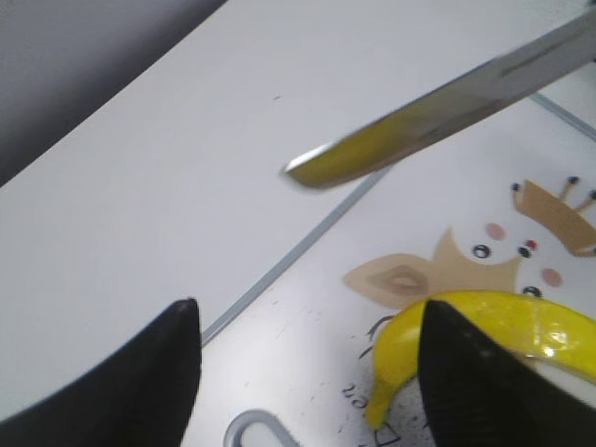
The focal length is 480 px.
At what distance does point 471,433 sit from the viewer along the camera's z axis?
0.295 ft

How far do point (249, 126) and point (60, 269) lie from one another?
0.576ft

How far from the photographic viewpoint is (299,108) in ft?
1.237

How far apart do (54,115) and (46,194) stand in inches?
3.37

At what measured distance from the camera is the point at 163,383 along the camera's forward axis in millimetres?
93

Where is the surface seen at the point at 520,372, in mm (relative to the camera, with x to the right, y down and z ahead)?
(39, 26, 86)

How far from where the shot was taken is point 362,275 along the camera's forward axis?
0.326 m

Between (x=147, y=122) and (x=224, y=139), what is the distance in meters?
0.068

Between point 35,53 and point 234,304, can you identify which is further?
point 35,53

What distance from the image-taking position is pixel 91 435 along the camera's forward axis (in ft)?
0.215

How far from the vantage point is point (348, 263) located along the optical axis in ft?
1.085

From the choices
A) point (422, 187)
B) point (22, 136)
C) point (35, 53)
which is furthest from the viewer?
point (22, 136)

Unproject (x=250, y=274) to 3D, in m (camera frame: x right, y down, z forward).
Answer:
(-0.033, 0.036, 0.338)

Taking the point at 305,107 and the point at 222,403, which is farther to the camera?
the point at 305,107

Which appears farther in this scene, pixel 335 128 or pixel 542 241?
pixel 335 128

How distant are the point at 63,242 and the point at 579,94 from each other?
0.399 metres

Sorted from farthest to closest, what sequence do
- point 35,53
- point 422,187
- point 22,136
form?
point 22,136 → point 35,53 → point 422,187

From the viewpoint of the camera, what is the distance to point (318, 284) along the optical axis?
328 millimetres

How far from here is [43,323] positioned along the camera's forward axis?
1.134 feet

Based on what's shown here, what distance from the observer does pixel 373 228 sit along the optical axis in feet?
1.103

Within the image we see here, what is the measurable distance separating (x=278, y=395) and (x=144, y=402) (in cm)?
24.0

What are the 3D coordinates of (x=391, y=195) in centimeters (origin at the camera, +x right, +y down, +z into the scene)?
(6.7, -2.0, 34.3)

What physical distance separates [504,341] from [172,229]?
233mm
